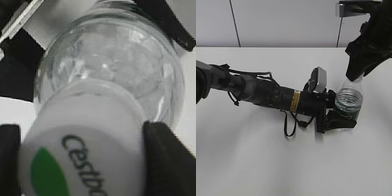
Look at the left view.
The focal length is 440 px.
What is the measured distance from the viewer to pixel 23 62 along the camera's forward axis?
213 mm

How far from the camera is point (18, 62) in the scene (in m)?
0.211

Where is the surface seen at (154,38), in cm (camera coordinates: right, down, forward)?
(1.9, -2.0, 15.2)

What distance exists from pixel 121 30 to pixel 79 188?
0.064 metres

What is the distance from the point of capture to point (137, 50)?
0.146 m

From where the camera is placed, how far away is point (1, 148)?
0.335 feet

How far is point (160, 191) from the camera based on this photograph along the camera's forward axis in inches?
3.96

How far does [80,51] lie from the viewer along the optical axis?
146 millimetres

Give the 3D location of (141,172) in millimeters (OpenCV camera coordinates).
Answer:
(10, 17, 105)

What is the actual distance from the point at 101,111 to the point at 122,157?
0.47 inches

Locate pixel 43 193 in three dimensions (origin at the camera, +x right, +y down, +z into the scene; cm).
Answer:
(-1.3, 2.2, 10.7)

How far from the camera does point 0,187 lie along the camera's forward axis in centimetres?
9.4

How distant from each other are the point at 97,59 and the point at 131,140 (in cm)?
4.5

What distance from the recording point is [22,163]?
0.105 meters

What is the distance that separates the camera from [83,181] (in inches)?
4.11
